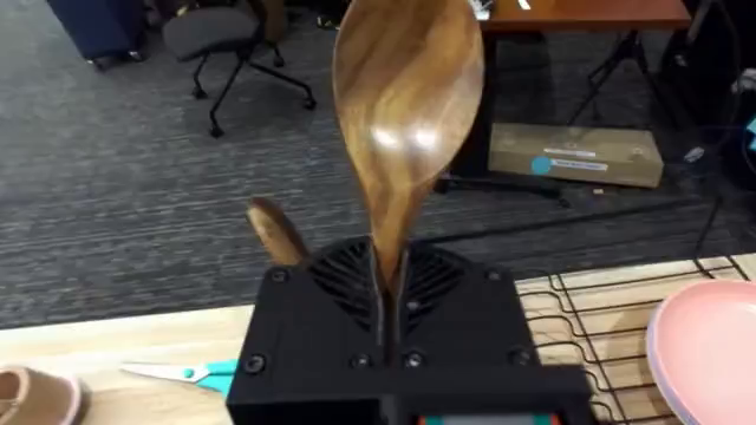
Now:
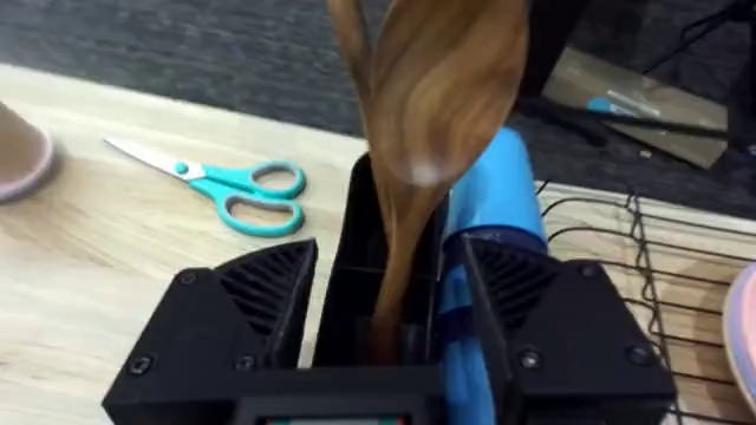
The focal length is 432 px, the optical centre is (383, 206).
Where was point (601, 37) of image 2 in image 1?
[523, 104]
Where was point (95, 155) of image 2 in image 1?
[115, 384]
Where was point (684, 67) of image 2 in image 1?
[602, 108]
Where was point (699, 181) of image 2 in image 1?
[656, 199]
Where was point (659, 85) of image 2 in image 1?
[586, 130]
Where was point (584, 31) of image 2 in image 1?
[506, 105]
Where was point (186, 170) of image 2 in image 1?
[192, 373]
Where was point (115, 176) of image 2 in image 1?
[136, 398]
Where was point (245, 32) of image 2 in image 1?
[214, 197]
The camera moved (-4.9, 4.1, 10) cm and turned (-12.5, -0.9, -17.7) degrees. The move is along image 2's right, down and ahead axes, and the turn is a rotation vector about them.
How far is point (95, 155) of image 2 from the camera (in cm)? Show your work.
Same point in image 1: (115, 384)
Lens distortion: small
Corrected for the turn = (115, 384) rotated by (12.5, 0.9, 17.7) degrees = (110, 200)
Parallax in y = 200 - 155 = 45 px
Pixels from centre = 200 - 206 = -6 px
Depth = (focal length * move down - pixels from centre * move ahead) / parallax = (432 * 4.1 - (-6) * 10) / 45 = (1771.2 - (-60)) / 45 = 1831.2 / 45 = 40.7 cm
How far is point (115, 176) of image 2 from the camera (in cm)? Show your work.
Same point in image 1: (136, 398)
Lens distortion: small
Corrected for the turn = (136, 398) rotated by (12.5, 0.9, 17.7) degrees = (127, 218)
Parallax in y = 218 - 176 = 42 px
Pixels from centre = 218 - 206 = 12 px
Depth = (focal length * move down - pixels from centre * move ahead) / parallax = (432 * 4.1 - 12 * 10) / 42 = (1771.2 - 120) / 42 = 1651.2 / 42 = 39.3 cm
